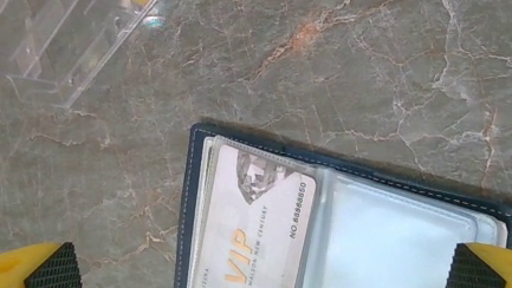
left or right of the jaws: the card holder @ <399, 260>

right

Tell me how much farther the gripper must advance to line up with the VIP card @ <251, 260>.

~87mm

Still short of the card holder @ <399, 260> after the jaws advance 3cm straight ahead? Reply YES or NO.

YES

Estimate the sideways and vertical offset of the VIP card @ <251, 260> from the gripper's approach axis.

left by 5mm, down by 90mm

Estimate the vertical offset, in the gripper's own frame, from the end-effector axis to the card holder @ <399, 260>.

down by 59mm

